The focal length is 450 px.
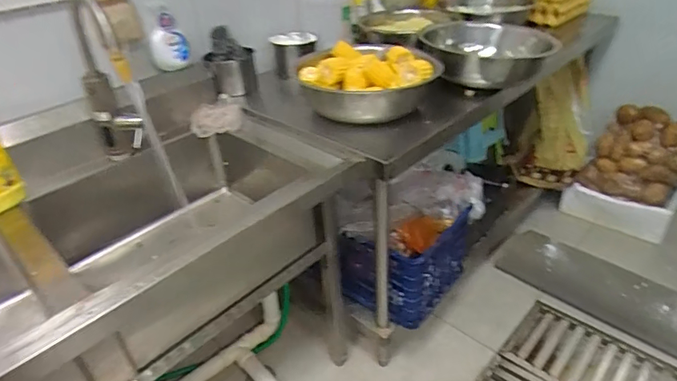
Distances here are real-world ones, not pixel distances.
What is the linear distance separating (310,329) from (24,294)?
32.64 inches

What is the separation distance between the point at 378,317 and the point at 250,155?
2.029 ft

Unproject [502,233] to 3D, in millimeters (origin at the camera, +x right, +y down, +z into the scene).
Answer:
(649, 170, 1768)

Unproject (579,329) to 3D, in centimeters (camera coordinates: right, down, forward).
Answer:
(79.7, 46.1, 147.8)

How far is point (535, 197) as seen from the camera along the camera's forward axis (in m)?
1.778

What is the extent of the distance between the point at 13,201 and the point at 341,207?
826mm

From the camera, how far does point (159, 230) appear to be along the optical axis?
1.173m

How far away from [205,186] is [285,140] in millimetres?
418

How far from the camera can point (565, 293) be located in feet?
5.060

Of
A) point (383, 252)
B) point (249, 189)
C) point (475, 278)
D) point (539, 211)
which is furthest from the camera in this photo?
point (539, 211)

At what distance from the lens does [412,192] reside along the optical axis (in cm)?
132.5

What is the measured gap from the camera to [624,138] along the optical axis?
66.09 inches

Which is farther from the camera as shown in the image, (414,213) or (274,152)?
(414,213)

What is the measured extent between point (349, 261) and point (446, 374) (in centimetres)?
45.8

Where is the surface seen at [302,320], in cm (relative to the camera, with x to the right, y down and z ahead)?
(-12.1, 44.2, 151.6)

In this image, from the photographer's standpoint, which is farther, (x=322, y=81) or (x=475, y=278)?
(x=475, y=278)

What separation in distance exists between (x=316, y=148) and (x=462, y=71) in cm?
43.3

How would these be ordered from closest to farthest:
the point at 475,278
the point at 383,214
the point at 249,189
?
the point at 383,214
the point at 249,189
the point at 475,278

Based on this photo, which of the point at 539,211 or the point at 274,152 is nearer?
the point at 274,152

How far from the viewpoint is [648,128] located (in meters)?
1.630

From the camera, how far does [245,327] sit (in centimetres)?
156.6

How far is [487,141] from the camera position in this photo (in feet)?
5.777

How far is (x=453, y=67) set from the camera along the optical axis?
1.143 metres
